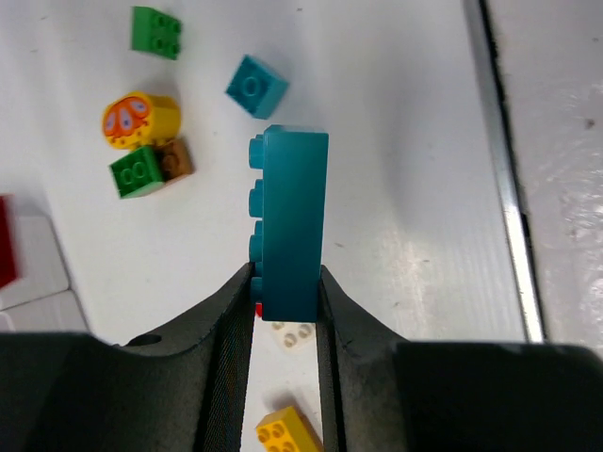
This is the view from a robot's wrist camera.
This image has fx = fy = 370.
How far back from the lens is the long teal brick? Round it.
around 4 in
In this image, is the cyan cube narrower than 0.8 in?
no
